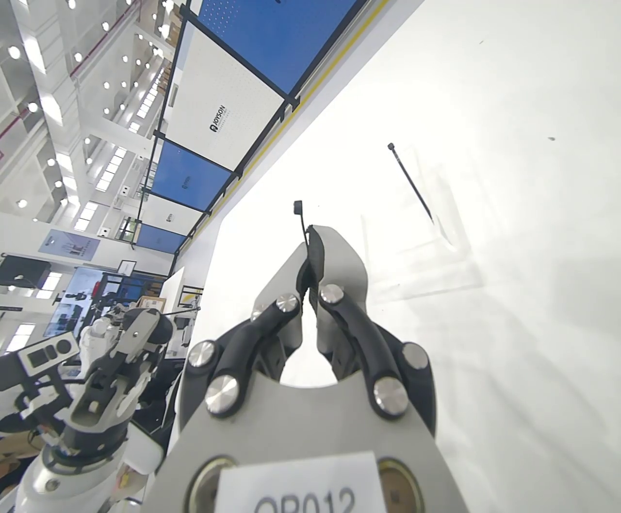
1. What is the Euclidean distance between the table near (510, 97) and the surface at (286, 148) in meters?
2.27 metres.
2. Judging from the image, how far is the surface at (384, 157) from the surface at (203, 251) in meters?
4.15 metres.
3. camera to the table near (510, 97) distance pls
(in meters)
0.17 metres.
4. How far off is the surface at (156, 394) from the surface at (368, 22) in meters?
3.73 metres.
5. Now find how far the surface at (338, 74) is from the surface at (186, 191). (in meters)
3.02 metres.
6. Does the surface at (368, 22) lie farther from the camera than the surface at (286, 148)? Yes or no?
No.
